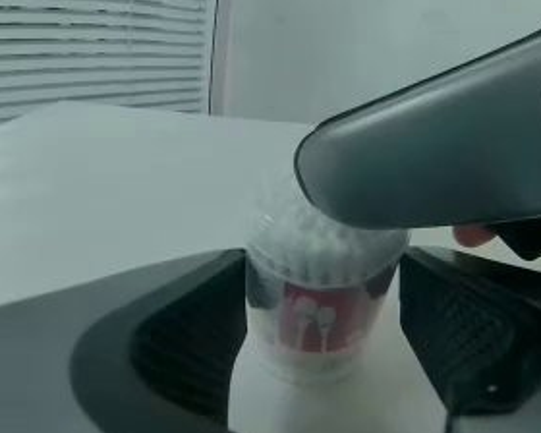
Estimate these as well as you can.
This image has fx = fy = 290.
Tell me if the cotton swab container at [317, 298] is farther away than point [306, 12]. No
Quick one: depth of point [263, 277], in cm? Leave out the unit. 9.3
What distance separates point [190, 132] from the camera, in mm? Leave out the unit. 343
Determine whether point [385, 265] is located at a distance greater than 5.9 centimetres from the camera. Yes
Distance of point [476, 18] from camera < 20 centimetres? No
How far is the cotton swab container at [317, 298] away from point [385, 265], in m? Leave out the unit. 0.022
